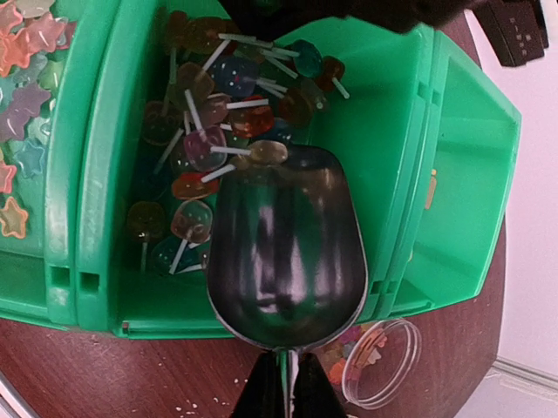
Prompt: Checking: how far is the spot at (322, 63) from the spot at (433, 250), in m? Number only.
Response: 0.169

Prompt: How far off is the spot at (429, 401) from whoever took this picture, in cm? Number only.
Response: 38.6

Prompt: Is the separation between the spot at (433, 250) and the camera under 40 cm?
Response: yep

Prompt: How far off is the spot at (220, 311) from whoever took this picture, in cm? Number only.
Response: 9.6

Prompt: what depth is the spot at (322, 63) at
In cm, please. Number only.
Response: 14.8

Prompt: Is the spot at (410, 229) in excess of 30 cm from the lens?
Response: nope

